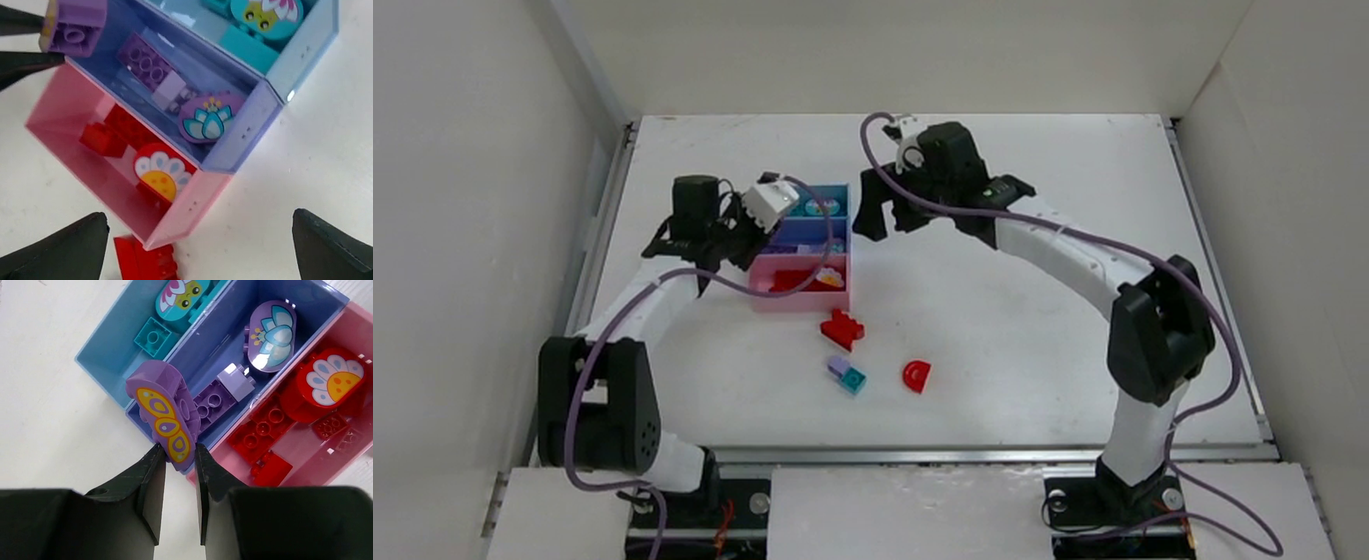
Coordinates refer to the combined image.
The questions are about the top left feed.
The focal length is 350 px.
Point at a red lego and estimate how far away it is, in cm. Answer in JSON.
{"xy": [148, 269], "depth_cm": 30.6}
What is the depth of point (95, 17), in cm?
22.7
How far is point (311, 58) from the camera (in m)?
0.28
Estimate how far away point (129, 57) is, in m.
0.33
